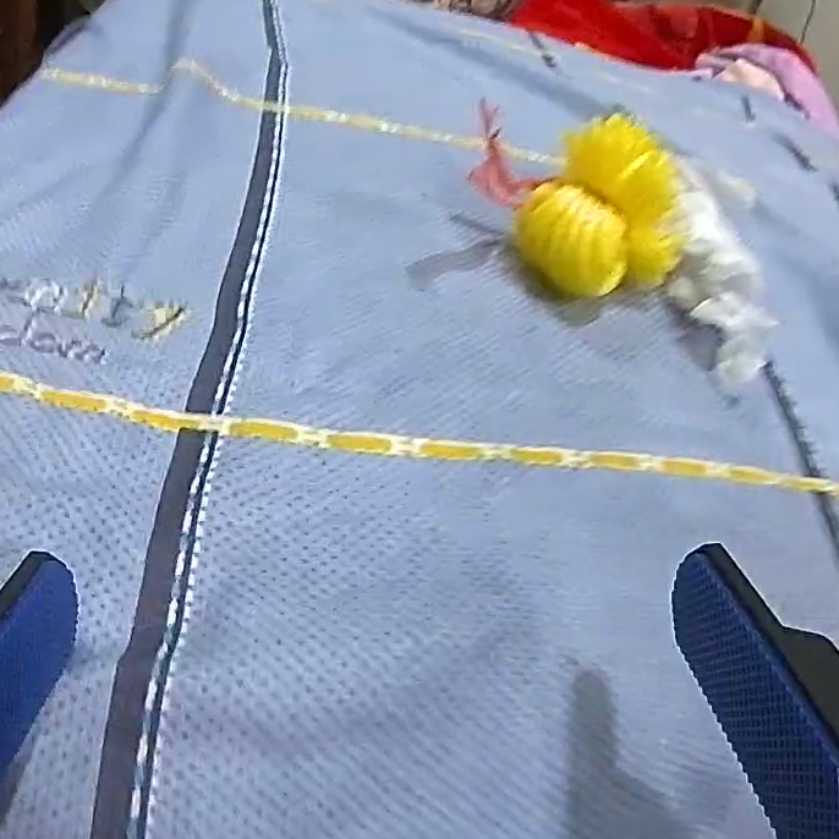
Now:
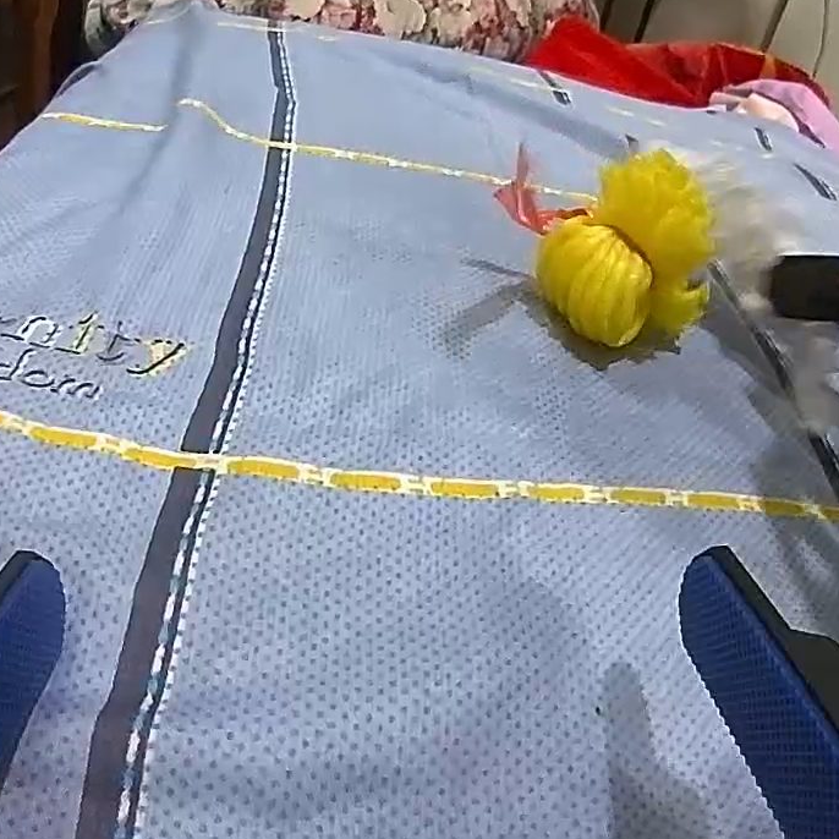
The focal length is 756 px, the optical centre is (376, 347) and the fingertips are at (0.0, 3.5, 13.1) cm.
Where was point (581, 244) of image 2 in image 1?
[564, 209]
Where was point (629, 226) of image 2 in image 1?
[606, 189]
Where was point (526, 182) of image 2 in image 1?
[503, 143]
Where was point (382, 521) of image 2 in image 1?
[375, 480]
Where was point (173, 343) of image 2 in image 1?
[174, 307]
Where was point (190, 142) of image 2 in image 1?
[185, 105]
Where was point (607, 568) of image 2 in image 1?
[583, 528]
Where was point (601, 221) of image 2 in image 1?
[580, 185]
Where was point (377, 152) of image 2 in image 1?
[368, 115]
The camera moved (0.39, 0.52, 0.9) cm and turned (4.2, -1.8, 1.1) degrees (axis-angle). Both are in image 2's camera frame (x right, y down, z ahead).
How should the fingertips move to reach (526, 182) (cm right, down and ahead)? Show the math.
Same point in image 1: (503, 143)
Lens distortion: too large to triangulate
Depth ≈ 28.8 cm
Right of the camera ≈ 5.9 cm
Down from the camera ≈ -6.5 cm
Offset = (right, down, depth) − fingertips = (5.9, -6.5, 28.8) − (0.0, 3.5, 13.1) = (5.9, -10.0, 15.7) cm
Would the fingertips close on that exact spot? no
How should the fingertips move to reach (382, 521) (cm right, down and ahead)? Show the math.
Same point in image 1: (375, 480)
Lens distortion: small
Without the rotation = (375, 480) rotated by (-4.2, 1.8, -1.1) degrees = (402, 538)
Shift in x = 402 − 382 = 20 px
Pixels from centre = 402 − 376 = 26 px
Depth = (focal length × move right − pixels from centre × move ahead) ÷ shift = (756 × 0.39 − 26 × 0.9) ÷ 20 = (294.84 − 23.4) ÷ 20 = 271.44 ÷ 20 = 13.6 cm
Right of the camera = (x − centre x) × depth ÷ focal length = (382 − 376) × 13.6 ÷ 756 = 0.1 cm
Down from the camera = (y − centre y) × depth ÷ focal length = (521 − 347) × 13.6 ÷ 756 = 3.1 cm
Offset = (right, down, depth) − fingertips = (0.1, 3.1, 13.6) − (0.0, 3.5, 13.1) = (0.1, -0.4, 0.5) cm
Would the fingertips close on that exact spot? maybe
